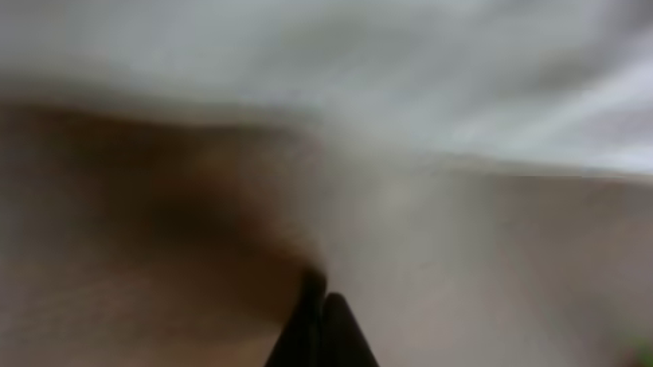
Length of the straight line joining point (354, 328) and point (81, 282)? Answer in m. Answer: 0.045 m.
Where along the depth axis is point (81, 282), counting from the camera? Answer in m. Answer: 0.070 m.
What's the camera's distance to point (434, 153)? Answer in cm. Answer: 8.8 cm.
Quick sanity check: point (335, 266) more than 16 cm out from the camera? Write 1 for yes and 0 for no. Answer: 0
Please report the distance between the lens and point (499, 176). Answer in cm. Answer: 10.1 cm.
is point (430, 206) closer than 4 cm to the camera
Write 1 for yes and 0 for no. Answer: 0
